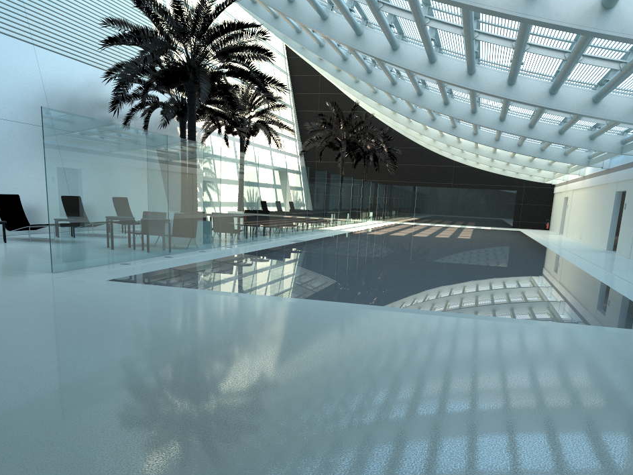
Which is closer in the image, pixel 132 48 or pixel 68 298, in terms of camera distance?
pixel 68 298

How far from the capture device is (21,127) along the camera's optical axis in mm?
18476

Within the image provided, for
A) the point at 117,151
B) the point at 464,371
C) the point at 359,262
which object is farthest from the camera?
the point at 359,262

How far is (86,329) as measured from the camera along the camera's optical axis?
6074 mm

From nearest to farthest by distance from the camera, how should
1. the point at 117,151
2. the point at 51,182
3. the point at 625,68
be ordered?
the point at 51,182
the point at 625,68
the point at 117,151

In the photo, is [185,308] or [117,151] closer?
[185,308]

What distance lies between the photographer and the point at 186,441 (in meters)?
3.34

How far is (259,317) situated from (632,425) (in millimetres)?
4368

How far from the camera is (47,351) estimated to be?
5.17 metres

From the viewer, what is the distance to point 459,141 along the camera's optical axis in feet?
106

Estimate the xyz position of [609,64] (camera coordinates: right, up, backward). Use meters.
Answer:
(5.24, 3.04, -11.15)

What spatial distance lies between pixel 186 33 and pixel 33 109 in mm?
6805

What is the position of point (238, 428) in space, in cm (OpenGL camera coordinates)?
(-50, -120, -358)

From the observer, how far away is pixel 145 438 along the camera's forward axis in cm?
337

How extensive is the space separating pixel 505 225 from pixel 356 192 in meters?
14.4

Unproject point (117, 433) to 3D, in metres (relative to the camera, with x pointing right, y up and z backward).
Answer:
(-1.22, -1.18, -3.43)

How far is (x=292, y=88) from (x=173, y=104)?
26.7 metres

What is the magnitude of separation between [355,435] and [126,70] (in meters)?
14.3

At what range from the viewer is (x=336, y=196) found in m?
29.6

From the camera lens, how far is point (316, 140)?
112ft

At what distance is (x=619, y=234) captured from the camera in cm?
2141

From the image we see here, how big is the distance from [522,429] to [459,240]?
74.8 ft
